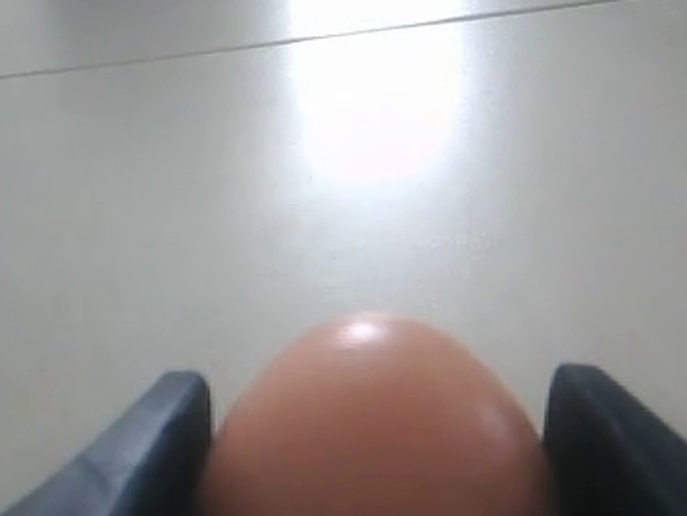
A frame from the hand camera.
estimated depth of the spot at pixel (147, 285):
31.5 centimeters
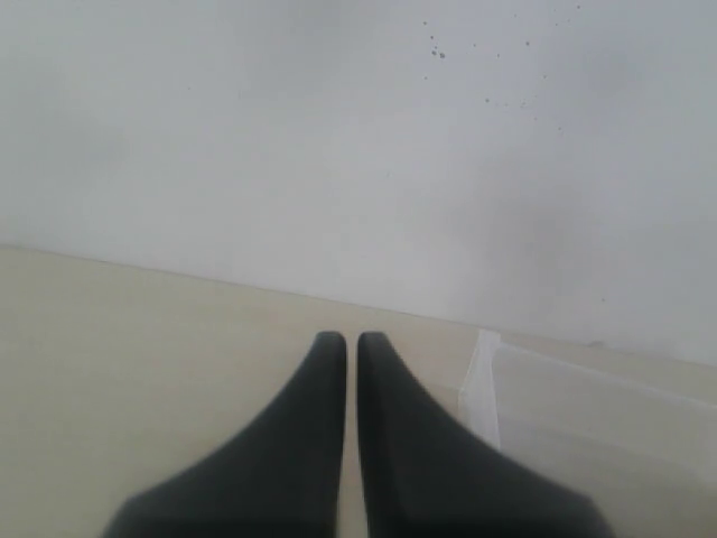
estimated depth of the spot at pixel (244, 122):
54.1 centimeters
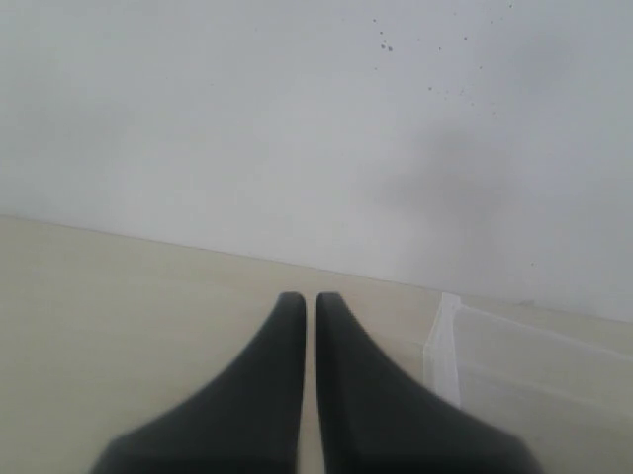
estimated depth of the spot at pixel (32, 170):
62.7 centimeters
